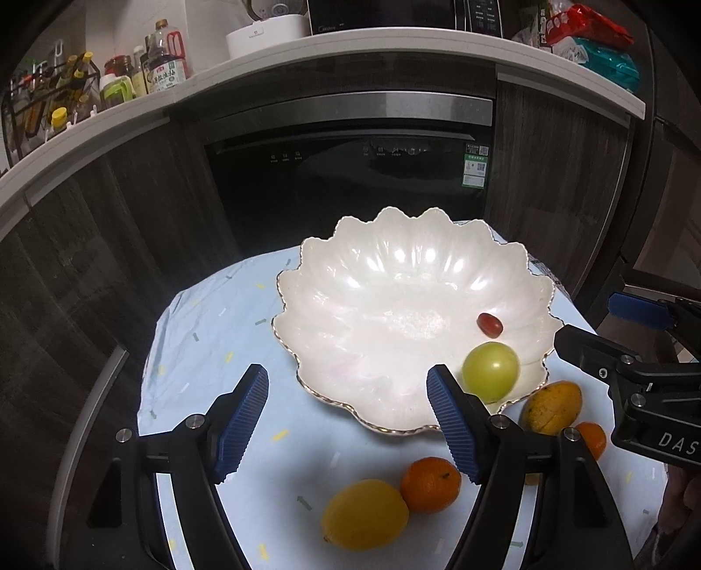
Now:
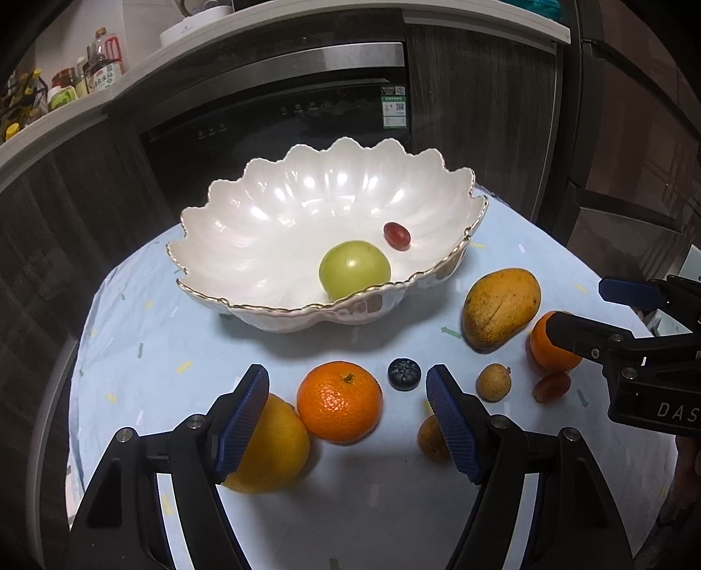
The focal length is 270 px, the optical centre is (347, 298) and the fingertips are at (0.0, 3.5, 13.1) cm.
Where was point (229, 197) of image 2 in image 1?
[323, 262]
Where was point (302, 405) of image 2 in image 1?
[407, 492]
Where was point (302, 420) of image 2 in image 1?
[405, 501]
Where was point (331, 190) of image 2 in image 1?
[419, 266]
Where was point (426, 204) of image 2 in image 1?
[505, 299]
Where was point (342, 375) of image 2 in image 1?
[442, 473]
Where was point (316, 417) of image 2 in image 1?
[418, 501]
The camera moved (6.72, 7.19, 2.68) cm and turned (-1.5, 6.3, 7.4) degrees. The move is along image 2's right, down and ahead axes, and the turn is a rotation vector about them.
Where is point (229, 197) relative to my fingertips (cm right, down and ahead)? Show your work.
Same point in image 1: (323, 262)
Lens distortion: too large to triangulate
Depth by eye ≈ 27.7 cm
Right of the camera ≈ -13.8 cm
Down from the camera ≈ -11.8 cm
Offset = (right, down, depth) - fingertips = (-13.8, -11.8, 27.7) - (0.0, 3.5, 13.1) = (-13.8, -15.3, 14.6) cm
If I closed now, would that point be between the fingertips? no
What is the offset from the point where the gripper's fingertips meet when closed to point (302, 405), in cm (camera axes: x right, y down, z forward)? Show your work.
Same point in image 1: (407, 492)
Lens distortion: too large to triangulate
Depth by eye ≈ 13.4 cm
Right of the camera ≈ -2.4 cm
Down from the camera ≈ 5.7 cm
Offset = (right, down, depth) - fingertips = (-2.4, 5.7, 13.4) - (0.0, 3.5, 13.1) = (-2.4, 2.2, 0.3) cm
If I closed now, would that point be between the fingertips? no
